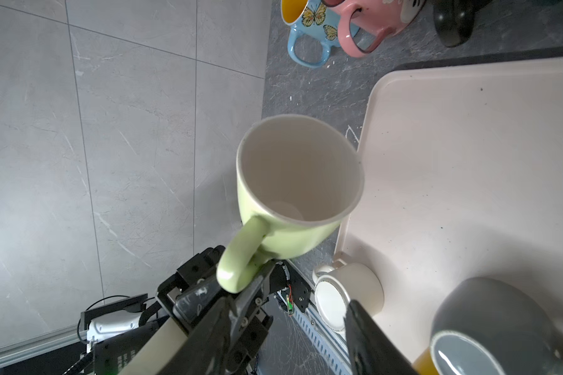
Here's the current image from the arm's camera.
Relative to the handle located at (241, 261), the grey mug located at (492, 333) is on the right in the image.
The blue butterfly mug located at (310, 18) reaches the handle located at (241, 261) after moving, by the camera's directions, 5.8 centimeters to the left, 26.9 centimeters down and 20.2 centimeters back.
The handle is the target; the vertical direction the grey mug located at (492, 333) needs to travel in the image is up.
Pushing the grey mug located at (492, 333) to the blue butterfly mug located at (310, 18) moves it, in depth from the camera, farther
